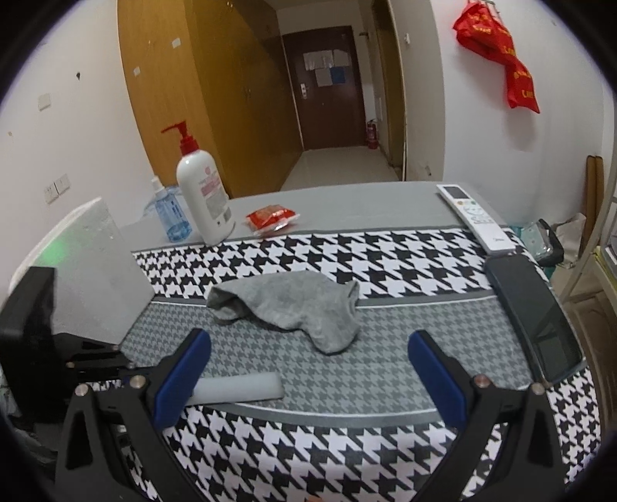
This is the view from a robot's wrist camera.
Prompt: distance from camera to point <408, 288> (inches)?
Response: 9.0 in

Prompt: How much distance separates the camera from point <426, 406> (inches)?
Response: 5.4 in

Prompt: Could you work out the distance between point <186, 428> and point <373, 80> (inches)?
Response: 148.6 in

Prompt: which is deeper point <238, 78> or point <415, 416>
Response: point <238, 78>

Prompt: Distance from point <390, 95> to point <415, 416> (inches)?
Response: 107.5 in

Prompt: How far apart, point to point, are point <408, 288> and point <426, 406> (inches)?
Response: 4.8 in

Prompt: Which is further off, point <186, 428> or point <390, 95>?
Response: point <390, 95>

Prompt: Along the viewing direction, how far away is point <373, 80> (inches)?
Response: 99.9 in

